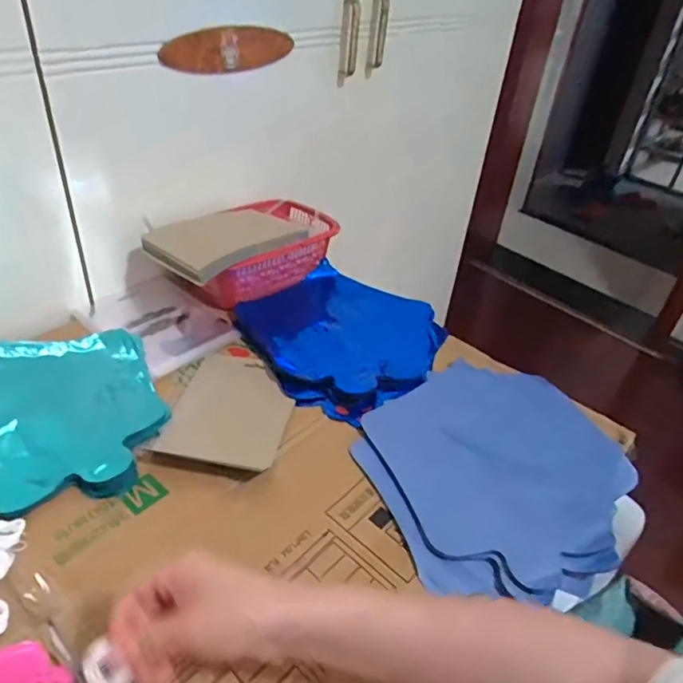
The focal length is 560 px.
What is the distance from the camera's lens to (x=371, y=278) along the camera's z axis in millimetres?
1385

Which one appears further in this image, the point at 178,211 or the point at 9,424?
the point at 178,211

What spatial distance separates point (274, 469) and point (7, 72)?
48.4 cm

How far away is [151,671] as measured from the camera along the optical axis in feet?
1.06

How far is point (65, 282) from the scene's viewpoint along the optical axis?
0.68 metres

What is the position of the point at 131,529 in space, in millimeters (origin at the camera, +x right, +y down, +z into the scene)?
(-172, 154, 459)

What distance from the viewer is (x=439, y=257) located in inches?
50.40

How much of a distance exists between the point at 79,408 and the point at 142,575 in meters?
0.19

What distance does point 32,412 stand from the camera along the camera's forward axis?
1.778ft

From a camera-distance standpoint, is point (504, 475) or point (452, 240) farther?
point (452, 240)

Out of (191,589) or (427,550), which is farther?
(427,550)

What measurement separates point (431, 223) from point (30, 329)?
785 millimetres

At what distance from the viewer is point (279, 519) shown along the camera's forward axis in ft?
1.58

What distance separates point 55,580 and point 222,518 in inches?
5.07

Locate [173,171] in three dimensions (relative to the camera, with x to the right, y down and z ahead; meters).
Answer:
(-0.348, -0.351, 1.162)

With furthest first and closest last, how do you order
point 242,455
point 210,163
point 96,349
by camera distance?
1. point 210,163
2. point 96,349
3. point 242,455

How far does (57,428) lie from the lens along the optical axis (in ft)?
1.72

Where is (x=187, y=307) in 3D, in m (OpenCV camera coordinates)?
(-0.205, -0.045, 0.746)

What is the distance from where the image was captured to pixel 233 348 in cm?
66.4

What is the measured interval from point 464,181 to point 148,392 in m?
0.76

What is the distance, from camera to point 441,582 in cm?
45.0

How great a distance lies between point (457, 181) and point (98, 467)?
0.84m

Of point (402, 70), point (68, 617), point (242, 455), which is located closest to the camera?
point (68, 617)
